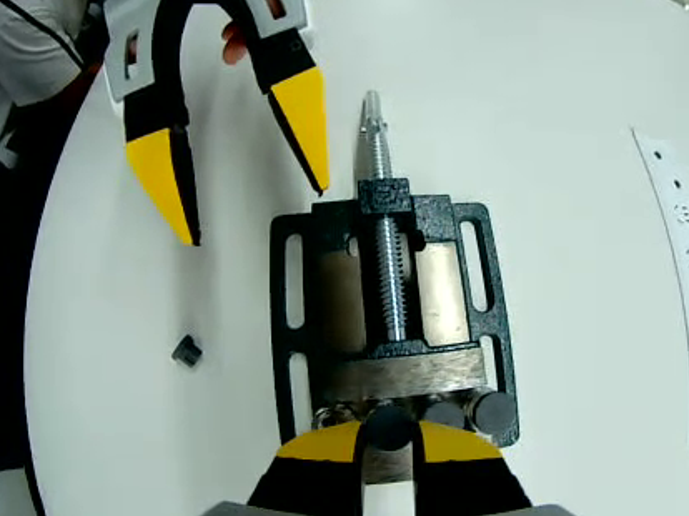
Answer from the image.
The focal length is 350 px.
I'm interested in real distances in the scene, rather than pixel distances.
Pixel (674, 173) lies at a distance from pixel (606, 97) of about 10 centimeters.
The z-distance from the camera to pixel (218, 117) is 26 centimeters.
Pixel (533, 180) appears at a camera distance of 22 centimeters.
